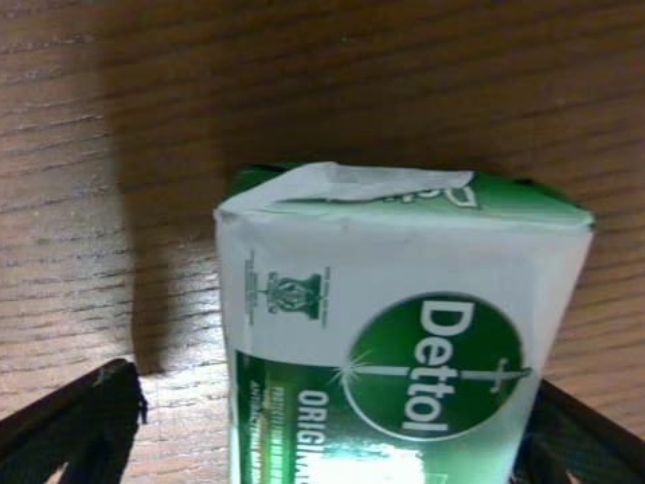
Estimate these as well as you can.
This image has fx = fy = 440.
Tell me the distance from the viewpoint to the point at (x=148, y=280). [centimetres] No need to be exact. 9 centimetres
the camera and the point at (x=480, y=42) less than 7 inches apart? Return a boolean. true
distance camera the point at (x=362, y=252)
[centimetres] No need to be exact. 6 centimetres
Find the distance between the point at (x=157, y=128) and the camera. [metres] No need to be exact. 0.08 metres
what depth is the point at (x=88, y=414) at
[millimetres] 74 millimetres
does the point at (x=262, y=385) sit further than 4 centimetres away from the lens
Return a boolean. true
